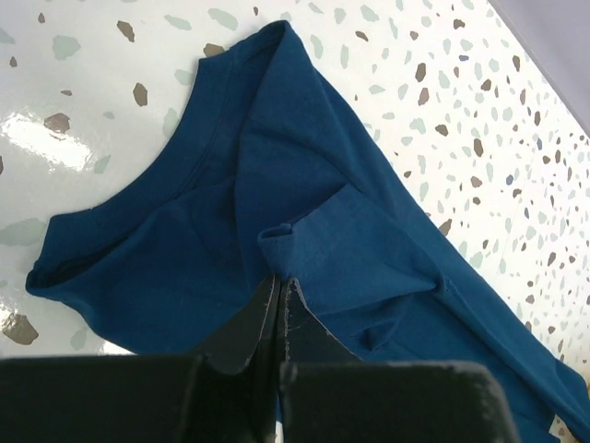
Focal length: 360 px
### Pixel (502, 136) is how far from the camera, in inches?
The camera is 16.4 in from pixel (502, 136).

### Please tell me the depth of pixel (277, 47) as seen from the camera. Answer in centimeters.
Estimated at 25.8 cm.

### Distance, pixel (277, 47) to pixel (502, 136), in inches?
11.8 in

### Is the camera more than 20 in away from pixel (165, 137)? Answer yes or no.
no

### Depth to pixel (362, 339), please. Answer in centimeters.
I'd say 31.3 cm.

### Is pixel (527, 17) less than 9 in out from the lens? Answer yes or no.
no

